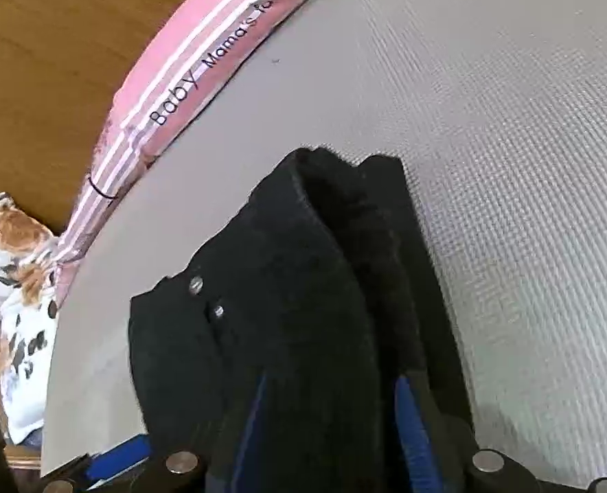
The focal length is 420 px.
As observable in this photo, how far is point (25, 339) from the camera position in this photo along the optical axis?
927 mm

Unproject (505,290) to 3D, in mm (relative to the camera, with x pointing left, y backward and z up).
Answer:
(-82, -158, -17)

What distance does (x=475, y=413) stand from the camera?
0.484 ft

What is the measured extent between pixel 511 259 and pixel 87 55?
745 millimetres

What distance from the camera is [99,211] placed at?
0.683 m

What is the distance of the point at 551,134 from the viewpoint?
164 millimetres

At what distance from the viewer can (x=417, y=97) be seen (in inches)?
9.49

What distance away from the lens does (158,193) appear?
53.6 centimetres

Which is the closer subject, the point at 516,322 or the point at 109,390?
the point at 516,322

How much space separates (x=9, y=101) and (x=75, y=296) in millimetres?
422

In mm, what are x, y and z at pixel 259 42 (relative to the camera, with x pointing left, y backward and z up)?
(55, -462, 242)

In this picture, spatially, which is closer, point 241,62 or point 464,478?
point 464,478

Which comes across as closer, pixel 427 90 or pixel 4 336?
pixel 427 90

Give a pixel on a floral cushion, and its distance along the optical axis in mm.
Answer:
(17,288), 997 mm

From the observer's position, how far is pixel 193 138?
511 millimetres

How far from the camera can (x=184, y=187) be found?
47.3cm

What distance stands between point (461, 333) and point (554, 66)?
0.141 meters

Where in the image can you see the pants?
(305, 302)

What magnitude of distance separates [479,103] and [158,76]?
42.8cm
